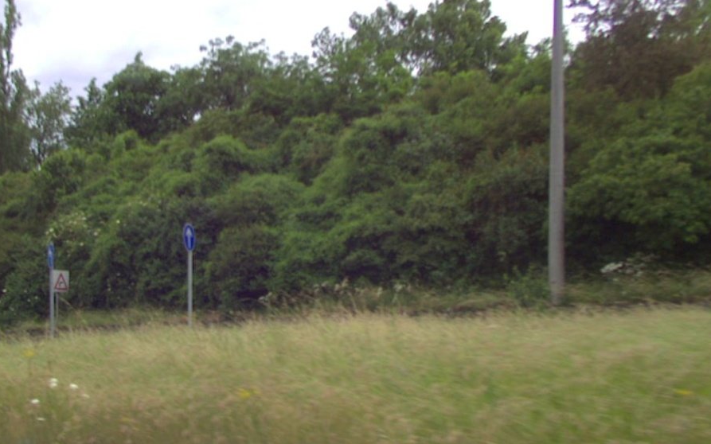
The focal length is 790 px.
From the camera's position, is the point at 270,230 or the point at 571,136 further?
the point at 270,230

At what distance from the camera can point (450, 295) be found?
24.8 meters

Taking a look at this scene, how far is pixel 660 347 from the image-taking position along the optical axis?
7576 mm

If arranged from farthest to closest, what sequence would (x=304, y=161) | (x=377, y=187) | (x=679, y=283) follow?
(x=304, y=161)
(x=377, y=187)
(x=679, y=283)

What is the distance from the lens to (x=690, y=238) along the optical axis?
2078cm

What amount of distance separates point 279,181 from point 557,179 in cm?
1406

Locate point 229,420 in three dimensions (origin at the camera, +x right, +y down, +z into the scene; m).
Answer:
(-1.05, 1.63, 6.58)

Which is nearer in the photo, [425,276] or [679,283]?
[679,283]

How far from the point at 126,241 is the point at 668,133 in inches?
774

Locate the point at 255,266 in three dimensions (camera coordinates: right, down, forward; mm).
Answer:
(-3500, 1482, 27712)

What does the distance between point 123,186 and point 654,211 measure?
94.1 feet

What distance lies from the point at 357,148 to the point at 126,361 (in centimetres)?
2156

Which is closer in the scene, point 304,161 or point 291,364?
point 291,364

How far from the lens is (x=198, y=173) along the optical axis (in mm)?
33903

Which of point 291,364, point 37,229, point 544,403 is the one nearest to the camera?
point 544,403

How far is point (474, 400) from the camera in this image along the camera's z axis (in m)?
6.92

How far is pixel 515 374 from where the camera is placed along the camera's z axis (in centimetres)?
689

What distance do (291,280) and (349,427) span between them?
827 inches

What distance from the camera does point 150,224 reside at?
32.9 metres

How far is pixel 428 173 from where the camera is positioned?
2826 cm

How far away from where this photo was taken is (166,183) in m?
35.4

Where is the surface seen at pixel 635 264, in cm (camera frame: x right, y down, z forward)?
(706, 116, 2258)

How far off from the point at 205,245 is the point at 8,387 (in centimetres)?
2259
